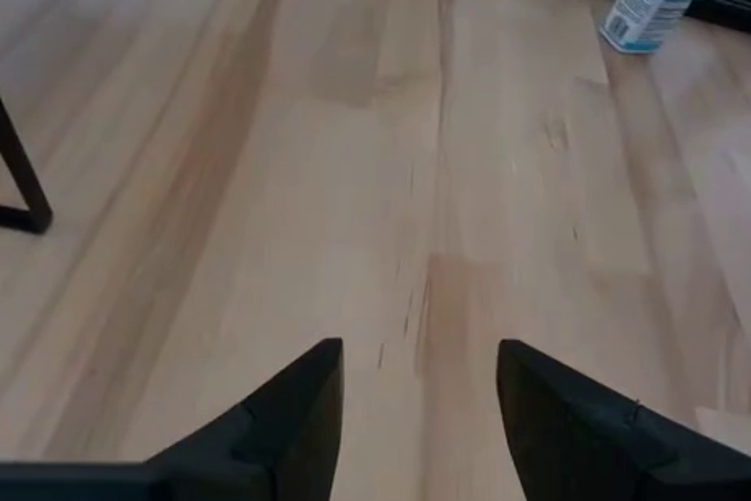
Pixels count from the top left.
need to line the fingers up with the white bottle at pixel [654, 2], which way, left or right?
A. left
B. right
B. right
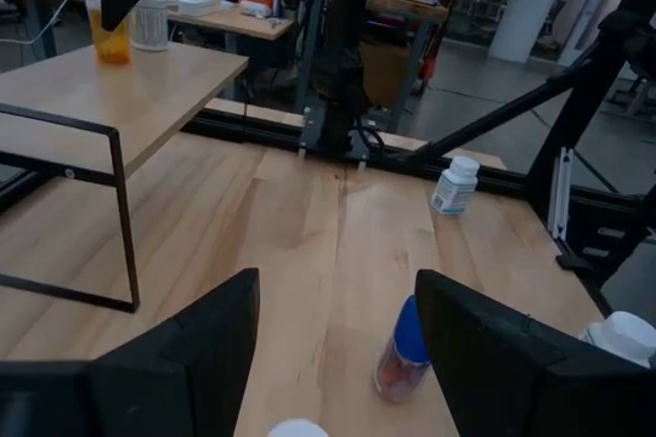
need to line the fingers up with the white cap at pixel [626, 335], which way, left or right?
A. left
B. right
B. right
